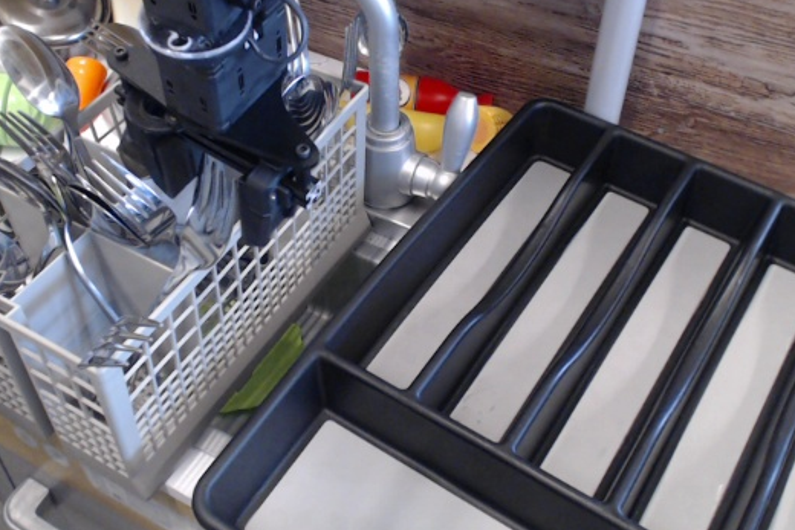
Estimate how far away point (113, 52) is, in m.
0.383
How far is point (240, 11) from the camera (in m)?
0.332
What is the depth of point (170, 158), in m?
0.408
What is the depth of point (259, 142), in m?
0.357
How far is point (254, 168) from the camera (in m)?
0.368
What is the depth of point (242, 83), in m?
0.355
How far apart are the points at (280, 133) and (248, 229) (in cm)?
5.4
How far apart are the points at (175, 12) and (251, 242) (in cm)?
11.8
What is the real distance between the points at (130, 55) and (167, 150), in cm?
4.4
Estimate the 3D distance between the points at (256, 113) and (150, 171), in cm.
7.2
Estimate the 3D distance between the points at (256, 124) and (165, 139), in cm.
5.6
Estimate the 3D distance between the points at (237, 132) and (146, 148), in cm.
5.7
